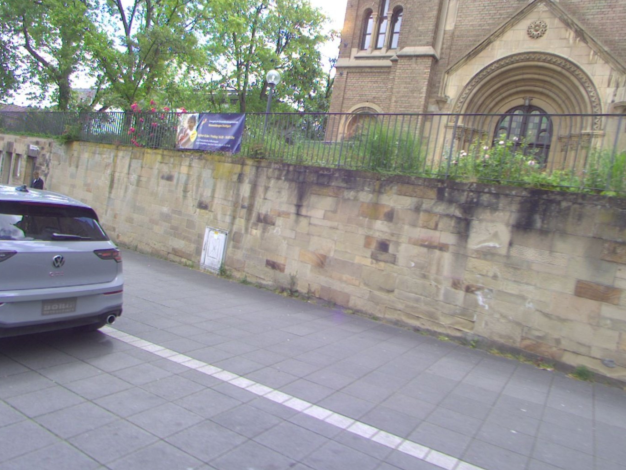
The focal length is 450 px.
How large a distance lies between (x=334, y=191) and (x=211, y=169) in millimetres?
3565

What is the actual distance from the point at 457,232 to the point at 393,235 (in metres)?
1.04

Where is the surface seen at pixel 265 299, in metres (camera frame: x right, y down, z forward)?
(-0.83, 1.07, 7.82)

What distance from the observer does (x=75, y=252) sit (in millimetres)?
4110

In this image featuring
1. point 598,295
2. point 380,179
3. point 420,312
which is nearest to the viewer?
point 598,295

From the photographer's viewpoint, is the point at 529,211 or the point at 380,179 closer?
the point at 529,211

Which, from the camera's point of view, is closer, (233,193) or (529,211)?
(529,211)

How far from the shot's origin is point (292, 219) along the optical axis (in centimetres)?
844

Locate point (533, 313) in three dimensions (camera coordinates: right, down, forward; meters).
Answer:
(2.82, 0.96, 5.66)

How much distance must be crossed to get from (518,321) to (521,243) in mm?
983

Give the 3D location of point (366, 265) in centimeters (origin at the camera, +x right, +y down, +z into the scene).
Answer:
(88, 48, 732)

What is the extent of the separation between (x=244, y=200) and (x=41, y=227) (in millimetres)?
5465

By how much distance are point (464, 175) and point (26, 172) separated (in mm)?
17316

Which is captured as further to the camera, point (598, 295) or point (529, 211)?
point (529, 211)

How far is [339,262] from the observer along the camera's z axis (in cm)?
768

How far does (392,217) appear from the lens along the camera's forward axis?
7089 millimetres

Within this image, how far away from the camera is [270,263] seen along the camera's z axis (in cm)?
872

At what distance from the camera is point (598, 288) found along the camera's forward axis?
523 centimetres

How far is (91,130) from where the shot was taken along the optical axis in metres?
15.1

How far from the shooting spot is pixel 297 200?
8.39 m

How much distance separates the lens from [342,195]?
305 inches

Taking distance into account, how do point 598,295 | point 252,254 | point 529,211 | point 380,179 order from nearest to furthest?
point 598,295 < point 529,211 < point 380,179 < point 252,254

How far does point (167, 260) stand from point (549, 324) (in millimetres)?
8505
